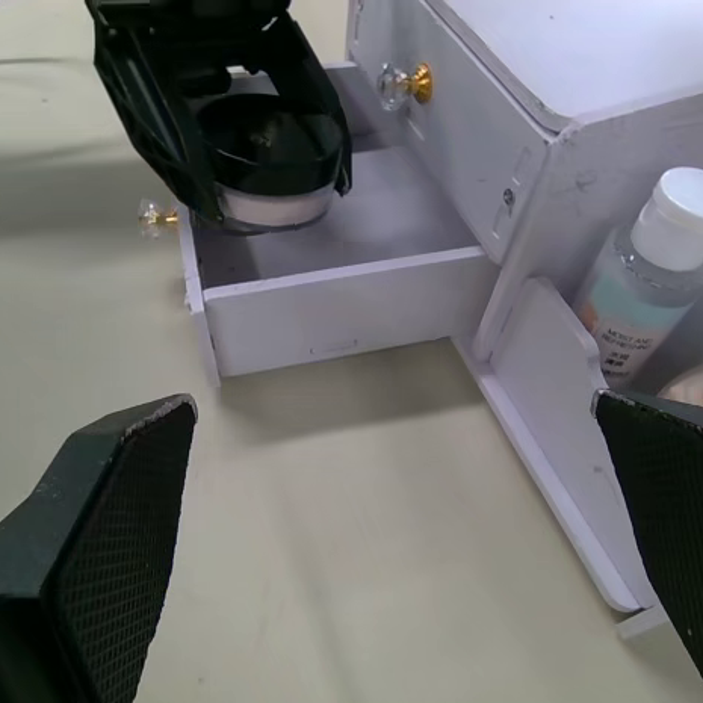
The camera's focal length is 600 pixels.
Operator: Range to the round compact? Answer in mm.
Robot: The round compact has a depth from the camera of 237 millimetres.
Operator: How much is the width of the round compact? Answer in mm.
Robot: To grasp the round compact, the gripper must open about 49 millimetres.
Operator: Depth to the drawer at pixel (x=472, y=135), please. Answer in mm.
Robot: Seen from the camera, the drawer at pixel (x=472, y=135) lies at a depth of 206 millimetres.
